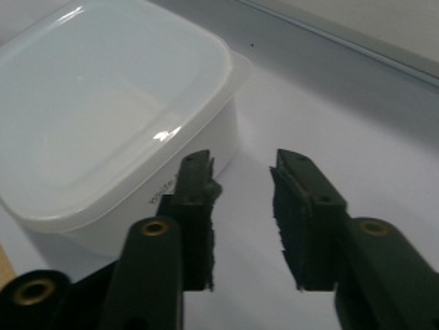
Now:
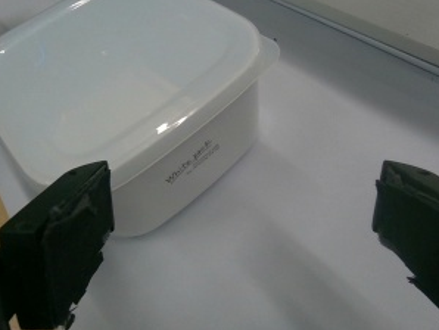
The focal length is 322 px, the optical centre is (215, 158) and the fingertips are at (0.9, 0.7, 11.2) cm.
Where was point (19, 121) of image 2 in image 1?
[1, 156]
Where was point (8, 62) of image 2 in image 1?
out of view
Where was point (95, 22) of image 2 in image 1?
[70, 46]
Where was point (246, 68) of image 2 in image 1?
[220, 88]
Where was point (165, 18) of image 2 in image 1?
[140, 38]
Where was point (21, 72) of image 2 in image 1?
out of view
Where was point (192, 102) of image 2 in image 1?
[179, 117]
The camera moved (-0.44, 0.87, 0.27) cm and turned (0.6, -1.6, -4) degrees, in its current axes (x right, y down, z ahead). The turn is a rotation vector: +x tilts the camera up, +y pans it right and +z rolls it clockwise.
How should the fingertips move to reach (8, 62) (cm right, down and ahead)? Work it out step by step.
In image 1: out of view, so can't triangulate
Estimated depth ≈ 15.4 cm
Right of the camera ≈ -10.1 cm
Down from the camera ≈ -4.7 cm
Offset = (right, down, depth) - fingertips = (-10.1, -4.7, 15.4) - (0.9, 0.7, 11.2) = (-11.0, -5.4, 4.2) cm
Would the fingertips close on that exact spot? no
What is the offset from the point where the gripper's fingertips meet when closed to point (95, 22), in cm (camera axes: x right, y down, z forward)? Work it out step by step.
In image 1: (70, 46)
Lens distortion: small
Without the rotation = (70, 46) rotated by (-0.6, 1.6, 4) degrees = (89, 42)
Disparity in y = 42 - 22 = 20 px
Pixels from centre = 42 - 158 = -116 px
Depth = (focal length × move down - pixels from centre × move ahead) / disparity = (322 × 0.87 - (-116) × 0.27) / 20 = (280.14 - (-31.32)) / 20 = 311.46 / 20 = 15.6 cm
Right of the camera = (x - centre x) × depth / focal length = (95 - 215) × 15.6 / 322 = -5.8 cm
Down from the camera = (y - centre y) × depth / focal length = (22 - 158) × 15.6 / 322 = -6.6 cm
Offset = (right, down, depth) - fingertips = (-5.8, -6.6, 15.6) - (0.9, 0.7, 11.2) = (-6.7, -7.3, 4.4) cm
Would the fingertips close on that exact spot? no
